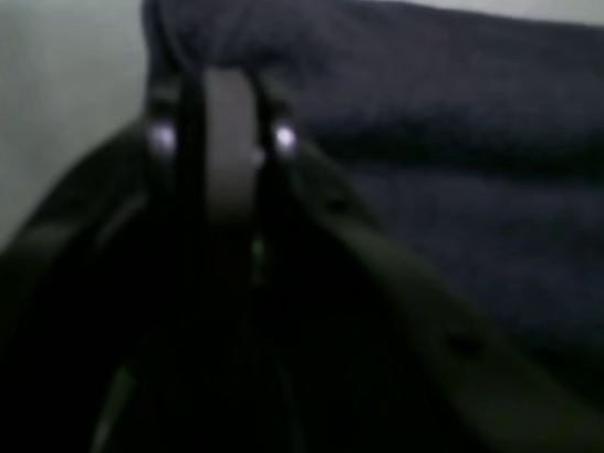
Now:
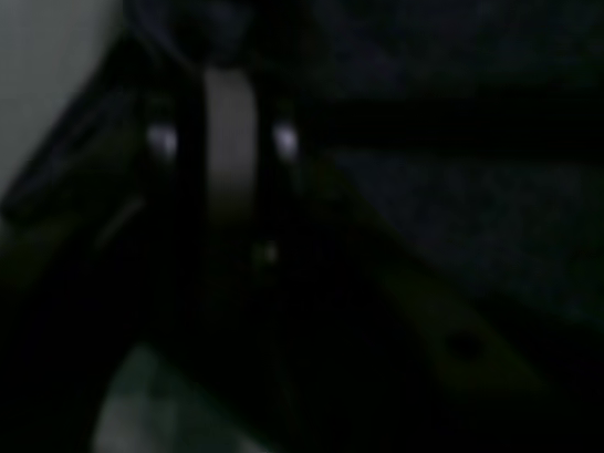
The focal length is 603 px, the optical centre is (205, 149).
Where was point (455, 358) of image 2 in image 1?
on the gripper
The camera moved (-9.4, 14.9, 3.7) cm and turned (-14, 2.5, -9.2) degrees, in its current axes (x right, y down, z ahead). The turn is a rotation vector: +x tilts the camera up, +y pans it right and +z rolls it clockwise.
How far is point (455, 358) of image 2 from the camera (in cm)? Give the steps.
Same point in image 1: it moves with the camera, so can't triangulate
Estimated depth ≈ 6.2 cm
